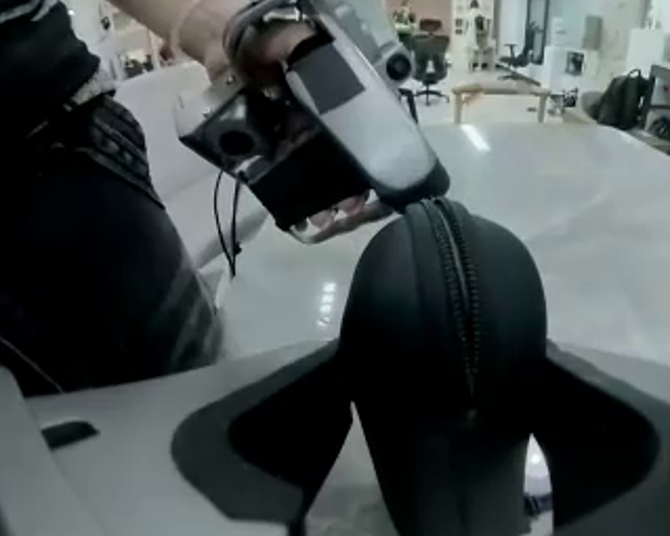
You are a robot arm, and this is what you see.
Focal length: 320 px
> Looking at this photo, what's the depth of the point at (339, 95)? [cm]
Approximately 10.5 cm
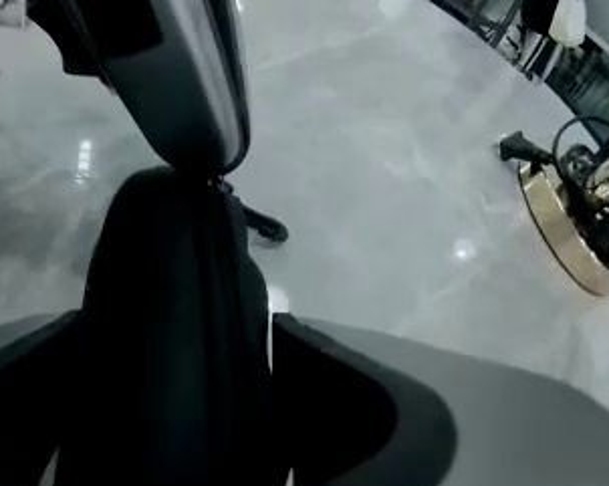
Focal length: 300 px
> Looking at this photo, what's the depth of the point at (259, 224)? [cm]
Approximately 16.4 cm
